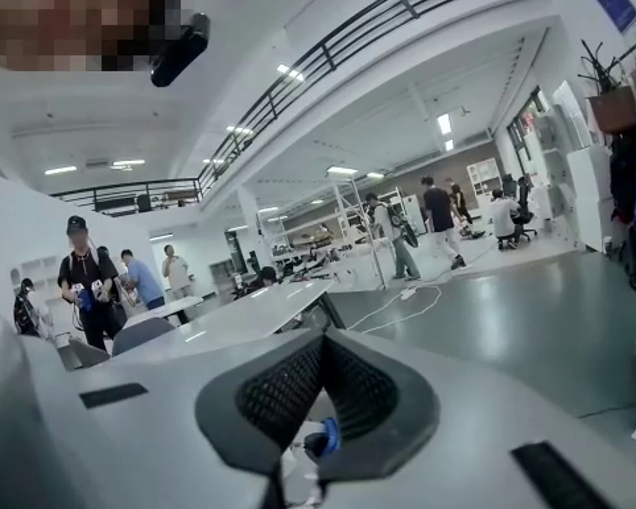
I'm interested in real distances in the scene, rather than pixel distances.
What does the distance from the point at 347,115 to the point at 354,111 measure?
0.10 m

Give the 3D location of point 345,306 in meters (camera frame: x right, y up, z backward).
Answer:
(0.330, -0.649, -2.441)

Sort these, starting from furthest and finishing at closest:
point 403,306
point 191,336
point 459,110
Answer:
point 459,110 > point 403,306 > point 191,336

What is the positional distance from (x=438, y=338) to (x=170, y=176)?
977.7cm

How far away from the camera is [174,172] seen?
673.3cm

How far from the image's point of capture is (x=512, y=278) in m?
1.51

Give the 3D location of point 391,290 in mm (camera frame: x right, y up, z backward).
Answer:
(911, -467, -2405)

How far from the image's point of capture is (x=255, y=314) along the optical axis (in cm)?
85.8

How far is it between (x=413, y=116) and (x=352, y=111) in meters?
1.85

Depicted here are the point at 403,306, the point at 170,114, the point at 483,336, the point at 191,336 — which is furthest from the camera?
the point at 170,114

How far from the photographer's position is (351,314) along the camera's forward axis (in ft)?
7.17

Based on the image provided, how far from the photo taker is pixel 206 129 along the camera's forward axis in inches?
195.72

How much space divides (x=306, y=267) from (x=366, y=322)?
173.0cm

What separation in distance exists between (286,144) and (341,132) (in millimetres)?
1138

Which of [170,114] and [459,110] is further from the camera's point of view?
[170,114]

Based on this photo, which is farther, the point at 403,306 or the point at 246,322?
the point at 403,306

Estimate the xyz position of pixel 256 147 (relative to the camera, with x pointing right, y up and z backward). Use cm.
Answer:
(-106.5, 180.3, -302.9)

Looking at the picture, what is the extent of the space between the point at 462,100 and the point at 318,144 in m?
3.03

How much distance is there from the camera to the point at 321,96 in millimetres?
2092

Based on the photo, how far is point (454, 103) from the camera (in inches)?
106.00

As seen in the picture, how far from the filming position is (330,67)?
2.10 metres

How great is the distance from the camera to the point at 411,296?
6.787 feet
